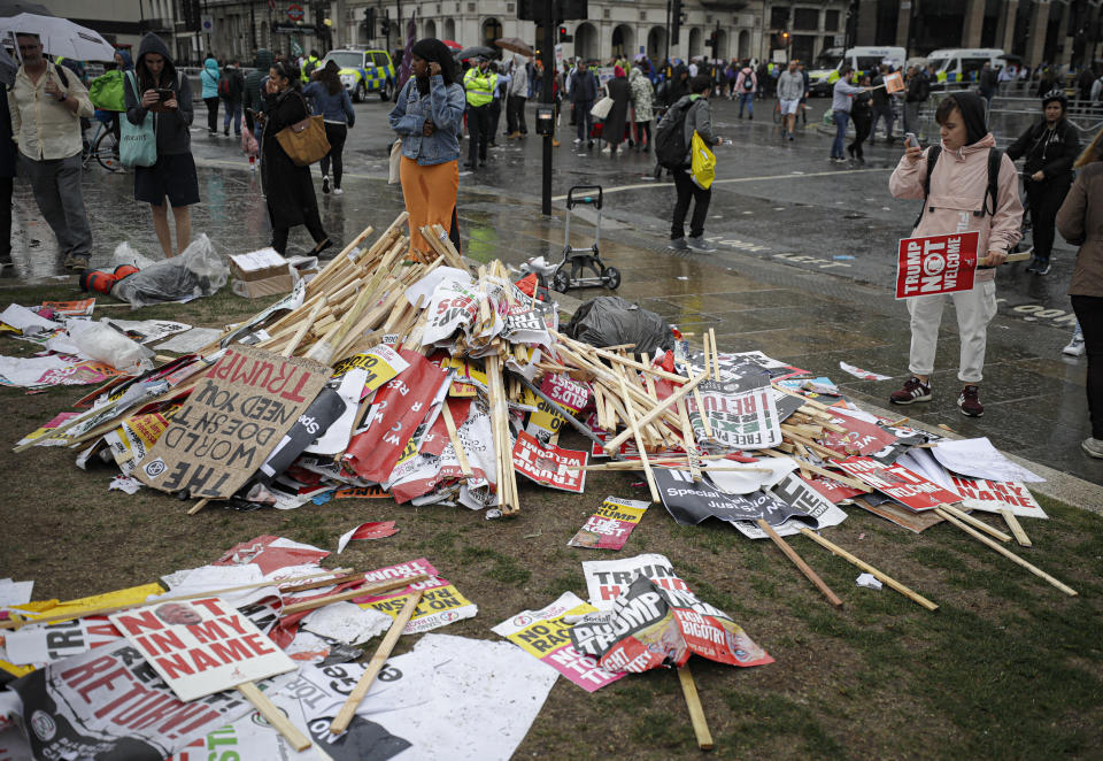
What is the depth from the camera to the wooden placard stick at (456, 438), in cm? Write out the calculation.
Opposite edges: (442, 403), (468, 478)
True size across the line of sight: about 38.3 cm
Apparent size = sqrt((468 - 442)^2 + (478 - 403)^2) = 79 px
Focal length: about 890 px
Depth = focal length * true size / apparent size = 890 * 38.3 / 79 = 431.5 cm
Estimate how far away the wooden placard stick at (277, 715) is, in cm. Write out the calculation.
Opposite edges: (241, 683), (307, 750)
True size across the line of sight: about 26.4 cm
Apparent size = sqrt((307 - 241)^2 + (750 - 683)^2) = 94 px
Depth = focal length * true size / apparent size = 890 * 26.4 / 94 = 250.0 cm
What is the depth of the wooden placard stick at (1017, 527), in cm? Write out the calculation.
Opposite edges: (1002, 508), (1028, 547)
True size across the line of sight: about 21.7 cm
Apparent size = sqrt((1028 - 1002)^2 + (547 - 508)^2) = 47 px
Depth = focal length * true size / apparent size = 890 * 21.7 / 47 = 410.9 cm
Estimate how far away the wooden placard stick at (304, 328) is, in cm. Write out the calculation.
Opposite edges: (325, 298), (284, 357)
True size across the line of sight: about 37.9 cm
Apparent size = sqrt((325 - 284)^2 + (357 - 298)^2) = 72 px
Depth = focal length * true size / apparent size = 890 * 37.9 / 72 = 468.5 cm
